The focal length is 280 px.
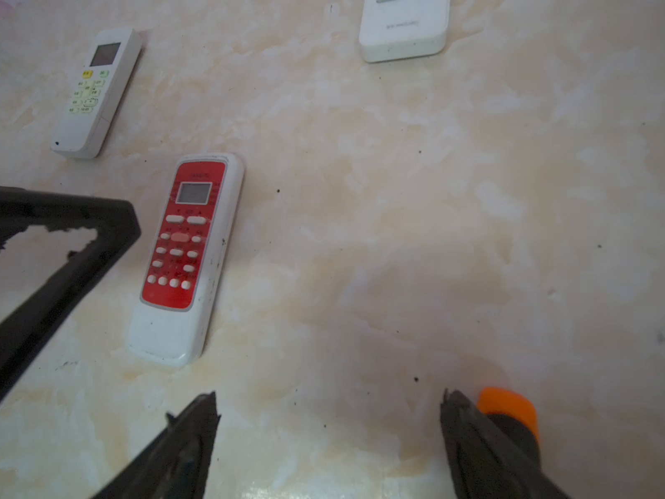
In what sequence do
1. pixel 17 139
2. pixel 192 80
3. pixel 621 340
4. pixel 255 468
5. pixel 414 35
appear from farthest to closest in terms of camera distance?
1. pixel 17 139
2. pixel 192 80
3. pixel 414 35
4. pixel 255 468
5. pixel 621 340

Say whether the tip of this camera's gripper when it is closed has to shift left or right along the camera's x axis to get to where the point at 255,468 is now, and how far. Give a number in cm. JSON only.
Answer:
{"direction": "left", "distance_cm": 3.8}

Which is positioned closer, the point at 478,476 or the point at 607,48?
the point at 478,476

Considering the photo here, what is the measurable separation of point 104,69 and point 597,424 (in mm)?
427

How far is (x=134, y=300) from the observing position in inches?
8.03

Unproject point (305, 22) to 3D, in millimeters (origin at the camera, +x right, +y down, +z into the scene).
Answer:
(-22, -171, 225)

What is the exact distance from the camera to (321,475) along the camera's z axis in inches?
5.50

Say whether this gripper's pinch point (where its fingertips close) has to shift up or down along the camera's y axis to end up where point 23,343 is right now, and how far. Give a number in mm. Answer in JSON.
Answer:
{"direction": "up", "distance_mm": 25}

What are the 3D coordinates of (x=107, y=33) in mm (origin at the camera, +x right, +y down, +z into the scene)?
(-230, -206, 278)

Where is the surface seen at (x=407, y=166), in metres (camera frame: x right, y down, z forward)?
(0.044, -0.047, 0.169)

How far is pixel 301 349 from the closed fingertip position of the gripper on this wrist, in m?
0.066

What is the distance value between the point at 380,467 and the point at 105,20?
492 millimetres

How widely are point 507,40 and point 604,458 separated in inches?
8.02

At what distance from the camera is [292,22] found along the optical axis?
22.9cm

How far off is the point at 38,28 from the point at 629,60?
63.0 cm

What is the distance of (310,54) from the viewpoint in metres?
0.215

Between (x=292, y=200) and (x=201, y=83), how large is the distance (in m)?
0.150

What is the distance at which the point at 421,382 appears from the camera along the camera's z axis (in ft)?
0.453

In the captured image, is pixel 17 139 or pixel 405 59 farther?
pixel 17 139

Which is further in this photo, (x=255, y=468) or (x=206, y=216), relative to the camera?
(x=206, y=216)

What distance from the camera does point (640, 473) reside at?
0.110 metres

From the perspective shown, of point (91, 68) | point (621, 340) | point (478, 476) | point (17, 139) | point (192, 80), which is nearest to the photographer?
point (478, 476)

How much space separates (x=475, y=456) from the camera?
2.88 inches

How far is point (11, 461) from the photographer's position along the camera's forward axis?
19.7 centimetres

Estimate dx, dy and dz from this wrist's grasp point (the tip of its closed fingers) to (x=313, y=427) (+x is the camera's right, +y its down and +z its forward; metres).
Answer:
(-0.007, 0.037, 0.052)

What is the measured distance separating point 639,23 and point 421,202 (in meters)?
0.142

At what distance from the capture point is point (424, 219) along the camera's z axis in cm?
15.8
